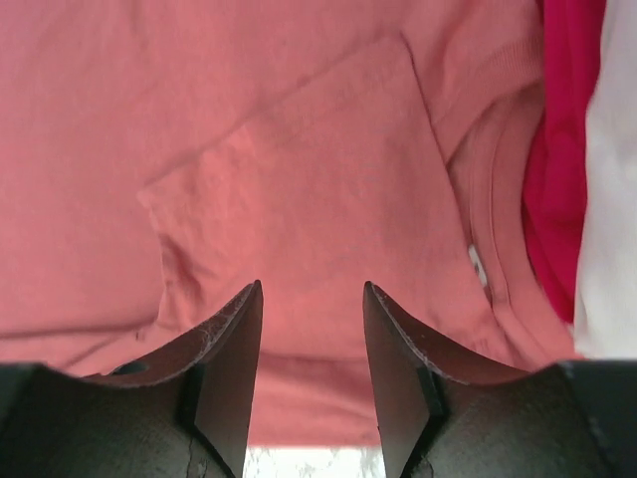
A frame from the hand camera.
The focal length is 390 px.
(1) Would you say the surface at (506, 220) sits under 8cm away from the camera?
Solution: No
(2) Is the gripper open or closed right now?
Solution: The gripper is open, with a gap between its two fingers.
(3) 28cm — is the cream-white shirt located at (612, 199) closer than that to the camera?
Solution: Yes
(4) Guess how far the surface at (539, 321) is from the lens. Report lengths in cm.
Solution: 21.2cm
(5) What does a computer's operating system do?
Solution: It manages the computer's hardware and lets other programs run.
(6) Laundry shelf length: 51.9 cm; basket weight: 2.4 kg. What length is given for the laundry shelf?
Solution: The laundry shelf's length is given as 51.9 cm.
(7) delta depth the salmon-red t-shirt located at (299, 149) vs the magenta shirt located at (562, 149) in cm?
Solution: 7.1cm
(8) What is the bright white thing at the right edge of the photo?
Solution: It is a piece of white fabric, possibly a garment.
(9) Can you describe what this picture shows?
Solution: A gripper with two dark fingers is held over a rumpled salmon-red garment, with deep pink and white fabric along the right side.
